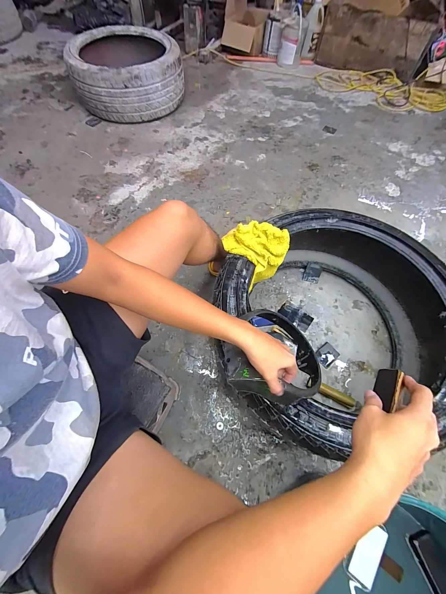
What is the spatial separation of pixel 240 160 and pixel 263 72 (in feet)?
3.435

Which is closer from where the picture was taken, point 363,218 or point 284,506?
point 284,506

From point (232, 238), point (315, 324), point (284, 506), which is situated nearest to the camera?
point (284, 506)

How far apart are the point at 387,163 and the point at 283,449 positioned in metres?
1.466

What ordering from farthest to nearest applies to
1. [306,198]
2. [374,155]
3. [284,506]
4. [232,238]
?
[374,155] → [306,198] → [232,238] → [284,506]

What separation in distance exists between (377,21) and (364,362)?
7.008 feet

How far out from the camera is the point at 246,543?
19.8cm

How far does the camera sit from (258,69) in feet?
5.723

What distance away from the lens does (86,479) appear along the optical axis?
0.305 meters

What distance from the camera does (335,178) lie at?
120.2 centimetres

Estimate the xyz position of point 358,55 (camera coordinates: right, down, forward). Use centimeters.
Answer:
(94.1, -168.7, 165.4)

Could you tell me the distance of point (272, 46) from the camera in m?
1.750

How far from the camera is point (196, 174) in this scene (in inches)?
45.73

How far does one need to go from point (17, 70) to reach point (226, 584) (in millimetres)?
2652

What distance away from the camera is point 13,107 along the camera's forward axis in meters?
1.383

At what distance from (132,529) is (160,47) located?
6.813ft

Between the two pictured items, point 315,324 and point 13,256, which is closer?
point 13,256

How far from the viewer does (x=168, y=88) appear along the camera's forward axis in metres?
1.289

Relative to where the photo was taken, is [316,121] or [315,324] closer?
[315,324]

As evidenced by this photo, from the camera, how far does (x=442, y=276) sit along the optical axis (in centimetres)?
64.1

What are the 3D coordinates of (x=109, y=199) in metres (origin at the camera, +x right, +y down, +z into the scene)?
(-0.511, -0.440, 1.067)

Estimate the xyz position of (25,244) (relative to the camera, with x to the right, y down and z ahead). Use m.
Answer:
(-0.190, -0.050, 0.229)

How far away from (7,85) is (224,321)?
222.8cm
